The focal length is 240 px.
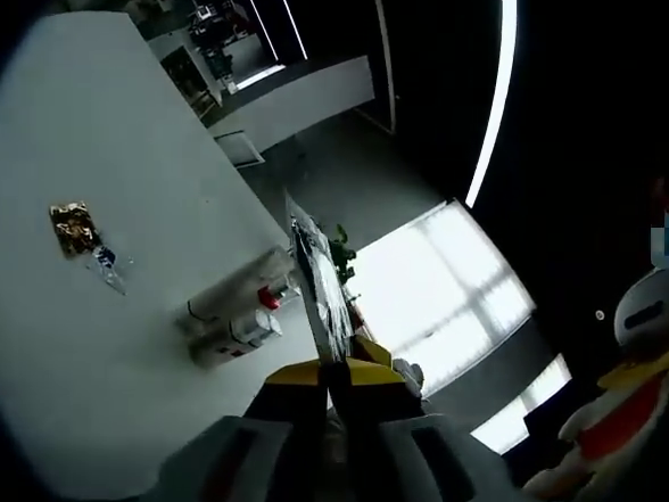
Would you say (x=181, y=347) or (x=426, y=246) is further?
(x=426, y=246)

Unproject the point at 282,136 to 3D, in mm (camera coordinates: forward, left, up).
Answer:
(2877, 682, 1518)

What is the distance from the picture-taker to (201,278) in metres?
0.400

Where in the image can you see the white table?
[66, 365]

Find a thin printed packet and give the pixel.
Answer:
[314, 291]

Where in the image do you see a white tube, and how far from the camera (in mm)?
(231,301), 290 mm

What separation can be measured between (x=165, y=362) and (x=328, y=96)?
3.241 metres

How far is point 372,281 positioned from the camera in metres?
2.667

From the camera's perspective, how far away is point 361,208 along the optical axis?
2984 millimetres

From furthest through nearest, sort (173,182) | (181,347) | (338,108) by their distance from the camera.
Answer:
1. (338,108)
2. (173,182)
3. (181,347)

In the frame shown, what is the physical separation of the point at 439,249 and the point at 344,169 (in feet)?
5.596

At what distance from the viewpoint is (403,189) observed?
3007mm

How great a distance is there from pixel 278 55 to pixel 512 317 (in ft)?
22.338

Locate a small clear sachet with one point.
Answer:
(108, 265)

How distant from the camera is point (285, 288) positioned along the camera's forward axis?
12.85 inches

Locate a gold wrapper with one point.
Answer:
(74, 227)

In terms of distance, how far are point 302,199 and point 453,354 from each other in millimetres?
2655

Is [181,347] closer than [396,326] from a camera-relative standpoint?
Yes

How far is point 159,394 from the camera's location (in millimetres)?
173

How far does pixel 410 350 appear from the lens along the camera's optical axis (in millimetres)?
2279

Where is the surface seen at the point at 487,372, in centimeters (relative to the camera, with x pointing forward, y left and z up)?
(191.3, -161.0, -127.8)

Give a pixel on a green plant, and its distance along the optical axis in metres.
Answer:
(339, 249), 1.144 metres

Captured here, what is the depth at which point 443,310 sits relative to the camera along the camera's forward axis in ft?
7.759
